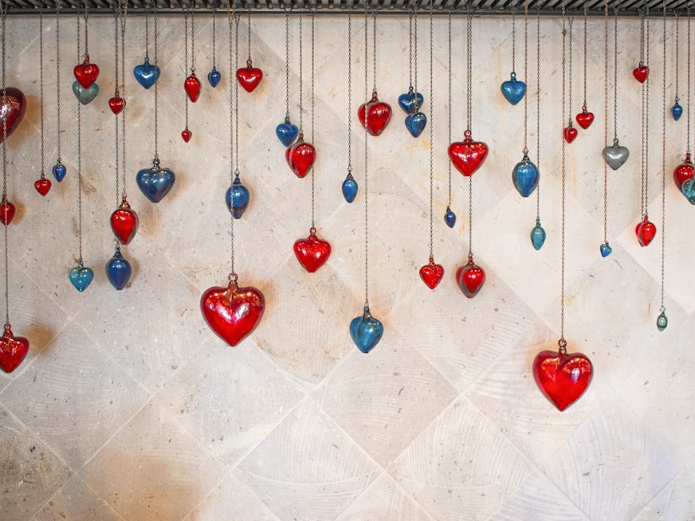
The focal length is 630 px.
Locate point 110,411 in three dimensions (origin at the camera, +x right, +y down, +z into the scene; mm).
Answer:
(-693, 442, 1850)

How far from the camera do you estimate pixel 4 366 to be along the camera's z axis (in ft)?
5.77

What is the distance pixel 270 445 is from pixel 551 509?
861mm

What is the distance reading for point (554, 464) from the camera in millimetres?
1886

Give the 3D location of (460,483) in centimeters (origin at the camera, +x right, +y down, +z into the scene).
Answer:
(34, 67, 188)

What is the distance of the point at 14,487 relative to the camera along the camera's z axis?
1844 millimetres

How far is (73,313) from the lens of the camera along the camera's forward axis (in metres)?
1.85

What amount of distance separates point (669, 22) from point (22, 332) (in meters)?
2.14

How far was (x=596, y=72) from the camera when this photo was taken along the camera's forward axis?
6.24 feet

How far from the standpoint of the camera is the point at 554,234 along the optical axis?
1899 millimetres

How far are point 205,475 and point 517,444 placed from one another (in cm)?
93

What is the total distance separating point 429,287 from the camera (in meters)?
1.83

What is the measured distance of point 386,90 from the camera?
1882 millimetres

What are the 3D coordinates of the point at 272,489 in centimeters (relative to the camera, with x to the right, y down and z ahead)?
(-22, 67, 186)

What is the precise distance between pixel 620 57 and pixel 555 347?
2.95 ft

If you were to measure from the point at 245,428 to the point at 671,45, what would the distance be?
1.72 meters

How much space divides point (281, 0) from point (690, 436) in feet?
5.84

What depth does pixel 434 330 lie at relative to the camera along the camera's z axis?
74.0 inches
